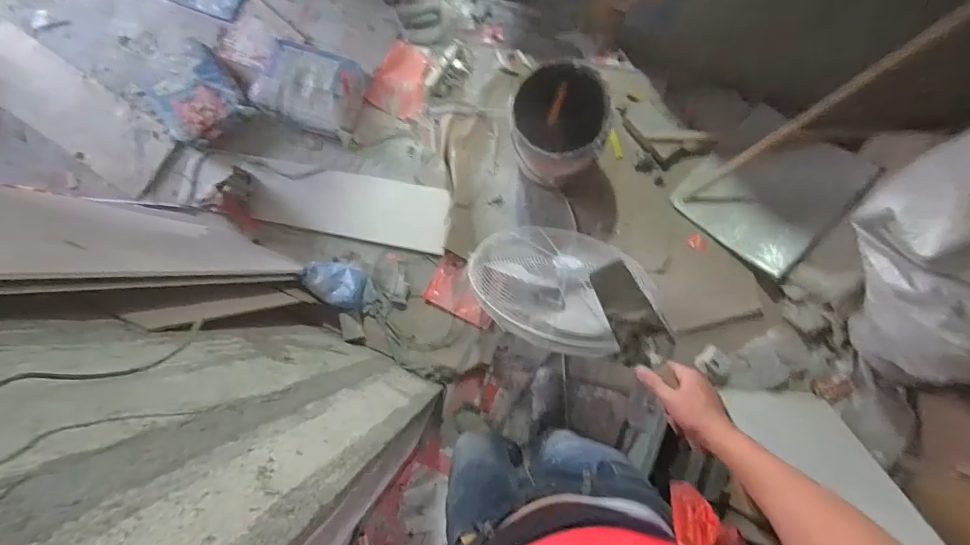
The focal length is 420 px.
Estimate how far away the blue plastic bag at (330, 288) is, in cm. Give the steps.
Opposite edges: (301, 280), (366, 280)
Actual span ≈ 23.9 cm
Span in pixels = 366 - 301 = 65 px
Depth = focal length * actual span / span in pixels = 420 * 23.9 / 65 = 154.4 cm
